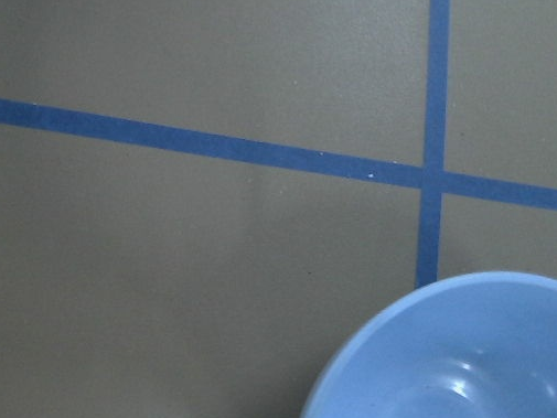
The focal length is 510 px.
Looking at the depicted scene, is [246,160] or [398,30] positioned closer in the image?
[246,160]

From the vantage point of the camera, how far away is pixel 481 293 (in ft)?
0.577

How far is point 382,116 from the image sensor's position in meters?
0.229

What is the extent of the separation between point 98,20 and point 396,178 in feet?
0.466

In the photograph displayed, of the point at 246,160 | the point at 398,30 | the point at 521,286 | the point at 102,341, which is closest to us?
the point at 521,286

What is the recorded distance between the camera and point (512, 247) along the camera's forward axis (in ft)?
0.764

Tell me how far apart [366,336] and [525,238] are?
0.105 m

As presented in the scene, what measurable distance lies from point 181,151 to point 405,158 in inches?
3.83

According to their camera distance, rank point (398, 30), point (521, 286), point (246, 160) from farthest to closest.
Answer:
point (398, 30), point (246, 160), point (521, 286)

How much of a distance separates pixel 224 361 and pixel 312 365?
0.036 metres

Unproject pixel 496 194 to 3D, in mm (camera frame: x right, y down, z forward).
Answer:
(98, -6, 235)

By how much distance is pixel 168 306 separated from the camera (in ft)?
0.653

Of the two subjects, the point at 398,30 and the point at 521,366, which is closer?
the point at 521,366

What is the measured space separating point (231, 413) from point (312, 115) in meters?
0.127

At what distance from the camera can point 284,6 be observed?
22.7 centimetres

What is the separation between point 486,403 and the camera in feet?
0.657

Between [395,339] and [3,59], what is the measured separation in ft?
0.611

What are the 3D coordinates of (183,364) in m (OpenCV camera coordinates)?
(-0.037, 0.061, 0.196)

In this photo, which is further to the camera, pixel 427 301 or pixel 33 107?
pixel 33 107

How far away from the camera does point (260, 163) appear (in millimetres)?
214

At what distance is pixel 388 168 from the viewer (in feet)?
0.740

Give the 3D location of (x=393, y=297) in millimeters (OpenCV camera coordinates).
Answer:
(48, 37, 218)

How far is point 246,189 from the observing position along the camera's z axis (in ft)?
0.695
